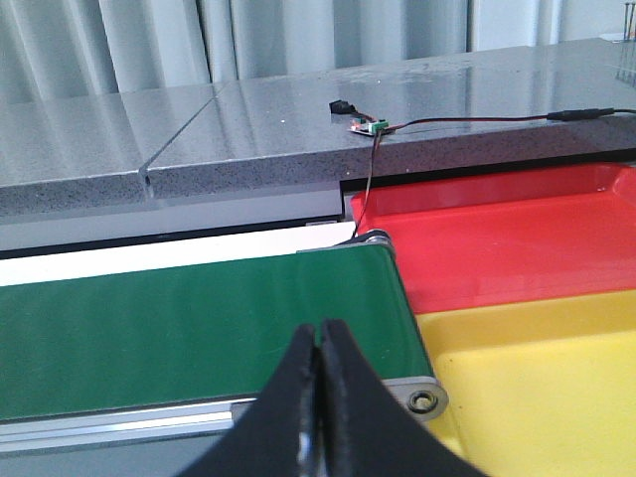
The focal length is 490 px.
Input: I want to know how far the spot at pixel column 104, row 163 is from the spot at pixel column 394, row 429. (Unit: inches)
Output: about 23.8in
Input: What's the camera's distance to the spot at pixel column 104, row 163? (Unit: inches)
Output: about 23.7in
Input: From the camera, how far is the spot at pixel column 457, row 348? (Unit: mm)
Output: about 369mm
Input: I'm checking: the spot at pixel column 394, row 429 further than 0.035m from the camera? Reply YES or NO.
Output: YES
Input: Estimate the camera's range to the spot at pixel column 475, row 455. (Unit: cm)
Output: about 29.1cm
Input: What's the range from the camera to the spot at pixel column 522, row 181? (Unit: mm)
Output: about 582mm
